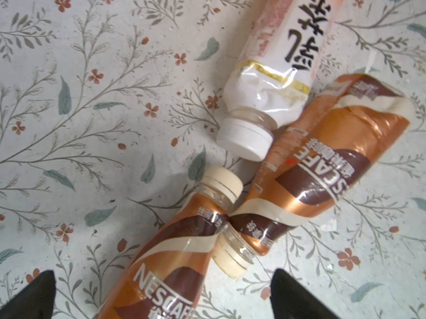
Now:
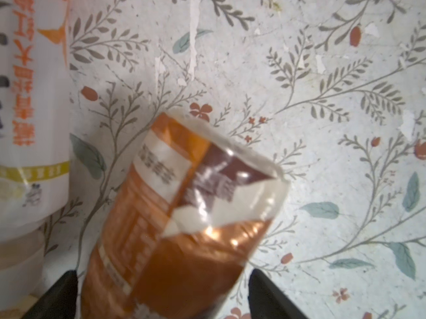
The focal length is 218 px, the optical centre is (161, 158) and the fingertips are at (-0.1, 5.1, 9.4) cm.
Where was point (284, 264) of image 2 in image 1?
[391, 232]
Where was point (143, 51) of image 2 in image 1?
[335, 68]
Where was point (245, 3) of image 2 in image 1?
[404, 63]
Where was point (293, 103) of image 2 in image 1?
[421, 129]
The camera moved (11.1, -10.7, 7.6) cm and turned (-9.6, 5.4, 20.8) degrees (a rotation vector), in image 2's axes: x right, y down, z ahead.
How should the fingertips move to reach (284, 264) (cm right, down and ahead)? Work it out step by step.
Match in image 1: (391, 232)
Lens distortion: small
Corrected for the turn = (391, 232) rotated by (9.6, -5.4, -20.8) degrees = (353, 116)
Disparity in y = 116 - 264 = -148 px
Pixels from centre = 116 - 158 = -42 px
Depth = (focal length × move down - pixels from centre × move ahead) / disparity = (218 × (-10.7) - (-42) × 7.6) / (-148) = (-2332.6 - (-319.2)) / (-148) = -2013.4 / (-148) = 13.6 cm
Right of the camera ≈ 7.7 cm
Down from the camera ≈ 6.2 cm
From the fingertips = (right, down, depth) - fingertips = (7.7, 6.2, 13.6) - (-0.1, 5.1, 9.4) = (7.8, 1.1, 4.2) cm
If I closed now, would that point be between the fingertips? no
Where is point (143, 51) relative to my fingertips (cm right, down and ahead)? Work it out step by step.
Match in image 1: (335, 68)
Lens distortion: small
Corrected for the turn = (335, 68) rotated by (9.6, -5.4, -20.8) degrees = (270, -28)
Disparity in x = 270 - 143 = 127 px
Pixels from centre = 270 - 161 = 109 px
Depth = (focal length × move right - pixels from centre × move ahead) / disparity = (218 × 11.1 - 109 × 7.6) / 127 = (2419.8 - 828.4) / 127 = 1591.4 / 127 = 12.5 cm
Right of the camera ≈ -1.1 cm
Down from the camera ≈ -5.8 cm
From the fingertips = (right, down, depth) - fingertips = (-1.1, -5.8, 12.5) - (-0.1, 5.1, 9.4) = (-1.0, -10.9, 3.1) cm
If I closed now, would that point be between the fingertips? no
